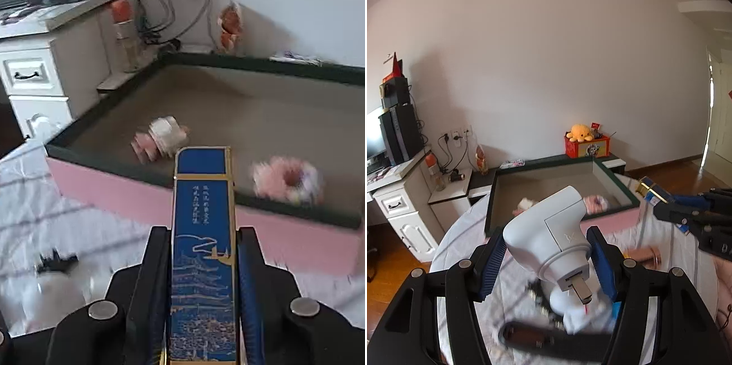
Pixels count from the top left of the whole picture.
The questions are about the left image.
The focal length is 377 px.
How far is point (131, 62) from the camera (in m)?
1.311
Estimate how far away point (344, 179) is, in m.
0.323
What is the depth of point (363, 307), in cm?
21.9
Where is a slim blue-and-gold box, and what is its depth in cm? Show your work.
Position in the image: (204, 264)
Edge pixels: (171, 263), (237, 263)
Size in pixels = 237 - 171 = 66 px
Actual size ≈ 1.9 cm
Distance from the camera = focal length · actual size / size in pixels = 377 · 1.9 / 66 = 10.9 cm
